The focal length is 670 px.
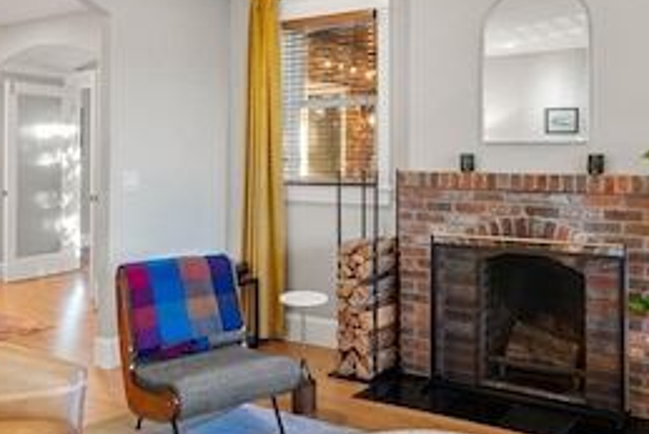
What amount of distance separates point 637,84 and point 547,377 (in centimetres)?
165

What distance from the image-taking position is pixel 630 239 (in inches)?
130

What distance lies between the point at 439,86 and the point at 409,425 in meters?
1.89

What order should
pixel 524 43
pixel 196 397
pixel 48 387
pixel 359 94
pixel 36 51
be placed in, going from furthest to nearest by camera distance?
1. pixel 36 51
2. pixel 359 94
3. pixel 524 43
4. pixel 196 397
5. pixel 48 387

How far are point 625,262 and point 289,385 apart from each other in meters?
1.75

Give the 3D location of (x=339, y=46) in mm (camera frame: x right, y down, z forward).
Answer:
(115, -1175, 4451)

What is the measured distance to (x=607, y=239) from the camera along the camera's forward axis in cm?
335

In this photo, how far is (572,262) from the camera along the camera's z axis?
11.4ft

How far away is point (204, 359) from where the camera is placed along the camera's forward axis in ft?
10.3

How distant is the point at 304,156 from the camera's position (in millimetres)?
4723

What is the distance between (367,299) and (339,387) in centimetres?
51

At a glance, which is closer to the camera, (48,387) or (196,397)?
(48,387)

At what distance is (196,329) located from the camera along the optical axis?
3.34m

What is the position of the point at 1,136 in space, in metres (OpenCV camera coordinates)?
(-3.26, -0.86, 6.99)

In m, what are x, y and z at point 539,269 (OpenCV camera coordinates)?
(1.22, 0.28, 3.73)

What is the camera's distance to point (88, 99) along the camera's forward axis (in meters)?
8.09

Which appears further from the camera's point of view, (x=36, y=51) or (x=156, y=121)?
(x=36, y=51)

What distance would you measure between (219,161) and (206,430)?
2216 mm

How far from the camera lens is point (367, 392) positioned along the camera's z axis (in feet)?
12.5

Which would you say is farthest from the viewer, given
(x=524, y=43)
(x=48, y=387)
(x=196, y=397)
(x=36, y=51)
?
(x=36, y=51)

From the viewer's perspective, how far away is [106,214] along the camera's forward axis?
4319 millimetres

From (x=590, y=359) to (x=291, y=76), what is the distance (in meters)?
2.69

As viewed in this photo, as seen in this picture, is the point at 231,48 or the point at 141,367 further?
the point at 231,48
